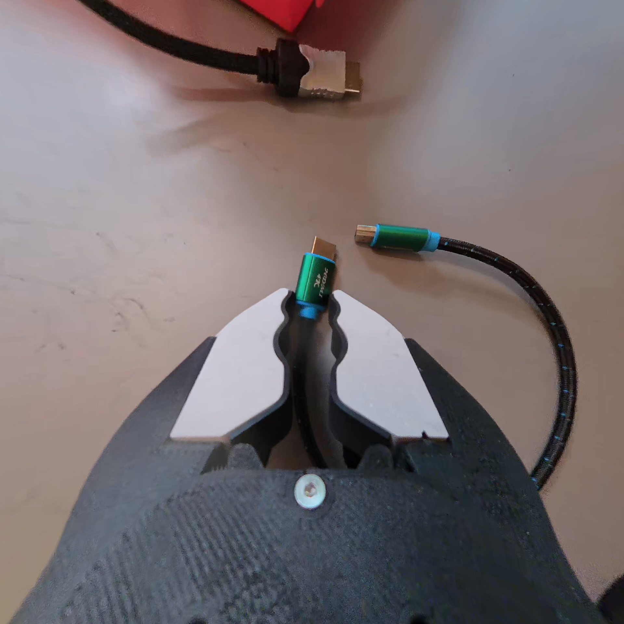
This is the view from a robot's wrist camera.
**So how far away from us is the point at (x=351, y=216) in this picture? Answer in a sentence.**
The camera is 15.0 cm from the point at (x=351, y=216).

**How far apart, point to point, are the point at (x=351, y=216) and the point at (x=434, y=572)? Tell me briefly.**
Looks like 14.5 cm.

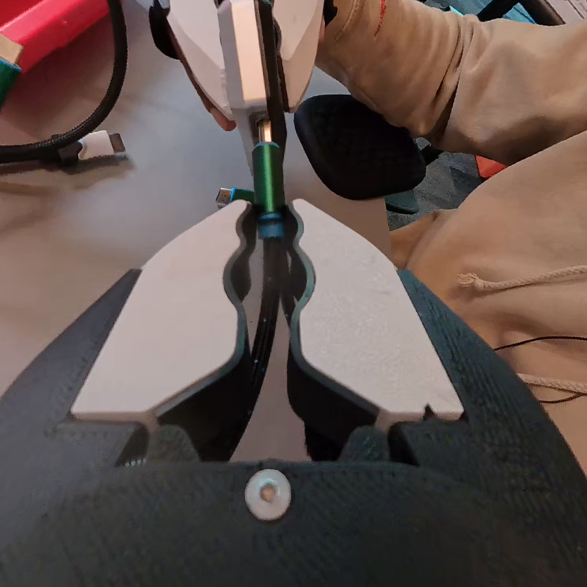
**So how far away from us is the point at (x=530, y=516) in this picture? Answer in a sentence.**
The camera is 6.0 cm from the point at (x=530, y=516).

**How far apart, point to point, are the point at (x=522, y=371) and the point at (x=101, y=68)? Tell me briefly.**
Looks like 40.8 cm.

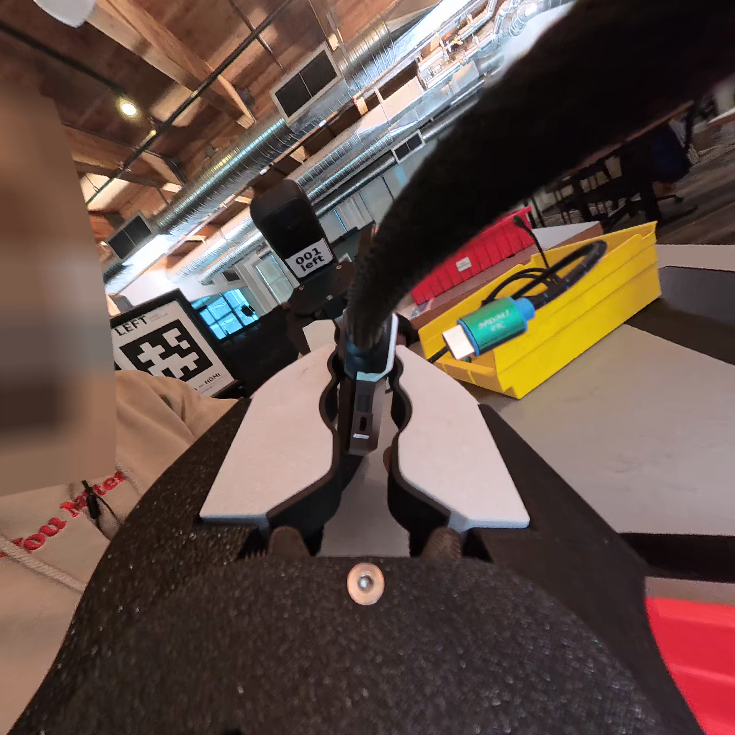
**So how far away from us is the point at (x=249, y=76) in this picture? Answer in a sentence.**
The camera is 346.2 cm from the point at (x=249, y=76).

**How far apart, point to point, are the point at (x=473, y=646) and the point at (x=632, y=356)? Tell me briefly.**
Looks like 43.6 cm.

